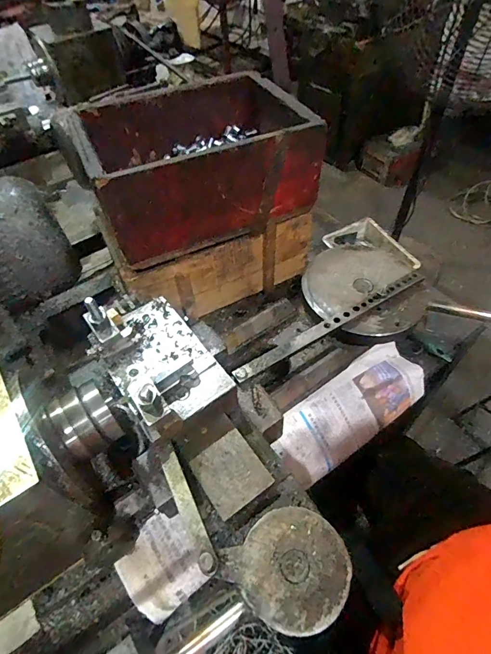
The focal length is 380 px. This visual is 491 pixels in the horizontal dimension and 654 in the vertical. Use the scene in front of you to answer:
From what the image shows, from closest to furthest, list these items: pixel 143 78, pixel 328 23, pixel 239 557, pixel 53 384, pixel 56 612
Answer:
1. pixel 239 557
2. pixel 56 612
3. pixel 53 384
4. pixel 143 78
5. pixel 328 23

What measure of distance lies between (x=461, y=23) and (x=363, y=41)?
2.982 ft

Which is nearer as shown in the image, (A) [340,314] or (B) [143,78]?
(A) [340,314]

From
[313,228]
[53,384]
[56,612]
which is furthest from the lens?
[313,228]

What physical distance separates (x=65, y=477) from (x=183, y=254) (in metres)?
0.39

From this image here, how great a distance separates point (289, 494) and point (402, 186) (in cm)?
238.6

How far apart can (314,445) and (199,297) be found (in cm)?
33.1

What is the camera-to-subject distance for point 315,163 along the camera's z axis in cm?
61.8

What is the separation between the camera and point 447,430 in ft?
4.37

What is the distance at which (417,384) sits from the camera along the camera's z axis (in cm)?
65.2

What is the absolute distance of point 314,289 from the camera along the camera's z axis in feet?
1.96

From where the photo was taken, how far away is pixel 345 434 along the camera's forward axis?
1.936 feet

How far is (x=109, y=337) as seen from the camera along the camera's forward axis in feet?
1.47

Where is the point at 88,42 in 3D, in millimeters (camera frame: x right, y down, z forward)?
(-405, -737, 982)

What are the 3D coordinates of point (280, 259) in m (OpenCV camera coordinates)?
(0.070, -0.134, 0.760)

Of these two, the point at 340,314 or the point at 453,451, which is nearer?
the point at 340,314

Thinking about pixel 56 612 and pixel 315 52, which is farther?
pixel 315 52

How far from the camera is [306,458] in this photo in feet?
1.87

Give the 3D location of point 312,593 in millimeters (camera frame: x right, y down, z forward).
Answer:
(60, 240, 341)

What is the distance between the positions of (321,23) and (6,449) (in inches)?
99.71

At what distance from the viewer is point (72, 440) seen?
366mm

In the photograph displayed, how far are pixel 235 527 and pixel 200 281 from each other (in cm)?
41.6

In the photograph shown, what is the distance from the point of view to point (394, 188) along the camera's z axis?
2.33m
